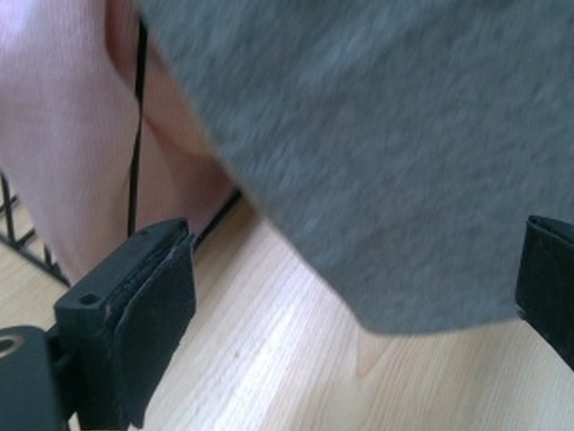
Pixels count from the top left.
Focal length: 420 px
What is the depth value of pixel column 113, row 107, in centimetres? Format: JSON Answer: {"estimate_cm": 14.9}
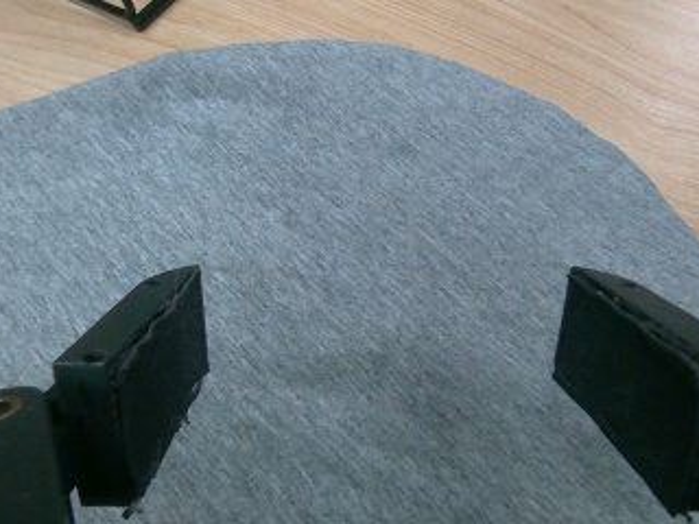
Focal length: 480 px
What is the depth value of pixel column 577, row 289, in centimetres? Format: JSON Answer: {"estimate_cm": 8.9}
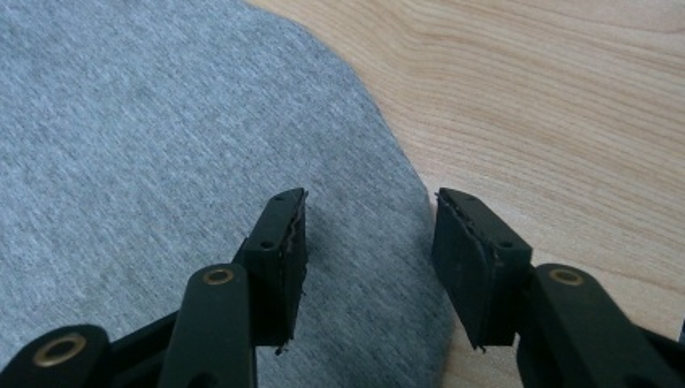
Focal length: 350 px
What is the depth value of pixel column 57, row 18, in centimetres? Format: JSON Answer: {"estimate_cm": 12.6}
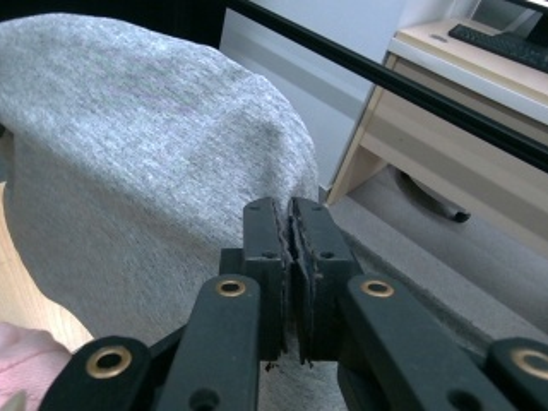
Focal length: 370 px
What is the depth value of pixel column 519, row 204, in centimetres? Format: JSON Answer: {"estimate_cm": 116.3}
